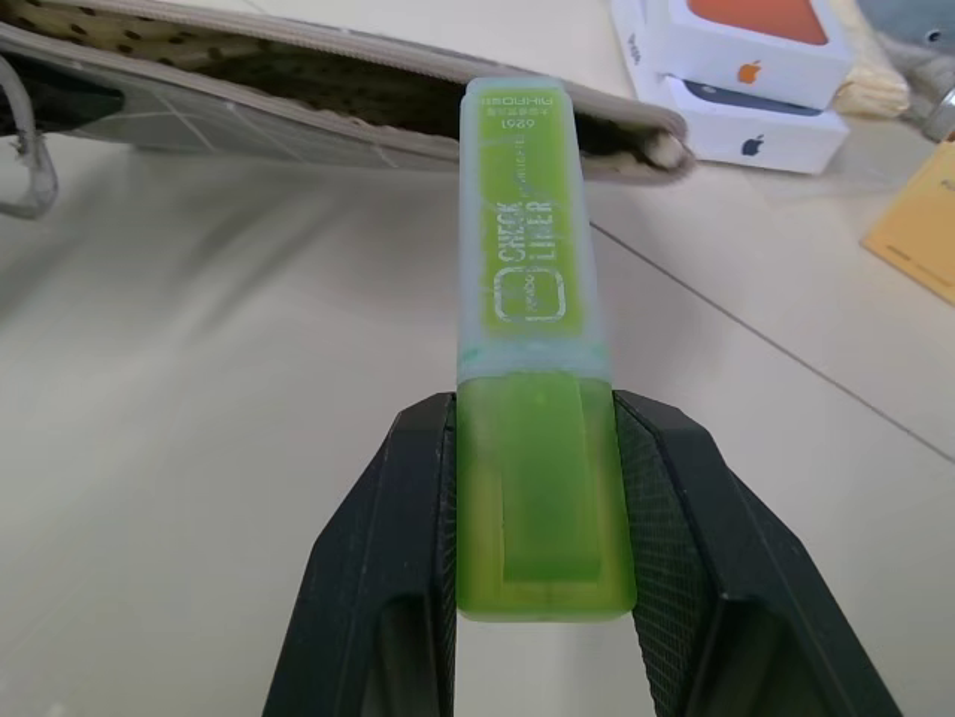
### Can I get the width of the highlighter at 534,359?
About 24 mm.

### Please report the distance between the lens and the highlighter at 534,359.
About 91 mm.

